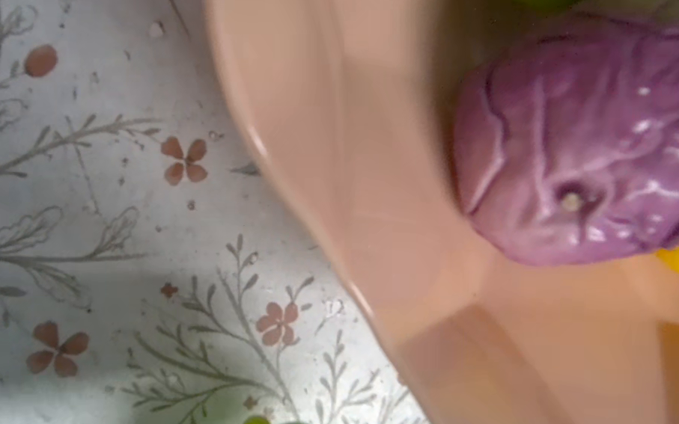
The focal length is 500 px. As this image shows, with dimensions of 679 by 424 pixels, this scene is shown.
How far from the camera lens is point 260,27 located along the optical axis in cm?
6.7

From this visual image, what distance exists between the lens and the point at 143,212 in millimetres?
122

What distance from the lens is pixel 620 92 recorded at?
0.101 metres

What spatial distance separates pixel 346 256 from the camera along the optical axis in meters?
0.088

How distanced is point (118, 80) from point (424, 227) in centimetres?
8.0

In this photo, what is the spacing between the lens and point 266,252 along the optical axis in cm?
13.7

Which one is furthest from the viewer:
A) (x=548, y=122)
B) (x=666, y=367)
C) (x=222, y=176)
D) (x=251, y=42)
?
(x=666, y=367)

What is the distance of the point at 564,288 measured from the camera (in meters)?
0.152

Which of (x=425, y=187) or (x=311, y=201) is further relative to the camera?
(x=425, y=187)

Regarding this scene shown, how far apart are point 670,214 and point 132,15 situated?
122 mm

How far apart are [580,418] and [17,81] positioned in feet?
0.501

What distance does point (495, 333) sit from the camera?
13.0cm

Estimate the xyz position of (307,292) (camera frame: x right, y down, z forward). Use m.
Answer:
(-0.010, 0.022, 0.143)

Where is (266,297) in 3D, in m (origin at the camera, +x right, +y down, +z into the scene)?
(-0.021, 0.023, 0.138)

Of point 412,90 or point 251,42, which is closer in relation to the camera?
point 251,42

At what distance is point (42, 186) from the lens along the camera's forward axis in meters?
0.112

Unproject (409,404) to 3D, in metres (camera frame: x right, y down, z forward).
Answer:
(0.021, 0.057, 0.162)

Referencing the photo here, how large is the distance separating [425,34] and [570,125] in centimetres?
4.6

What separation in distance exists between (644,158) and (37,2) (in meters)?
0.129

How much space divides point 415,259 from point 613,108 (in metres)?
0.045

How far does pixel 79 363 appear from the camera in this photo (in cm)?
11.8

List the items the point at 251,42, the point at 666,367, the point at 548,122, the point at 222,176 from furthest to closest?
the point at 666,367 → the point at 222,176 → the point at 548,122 → the point at 251,42
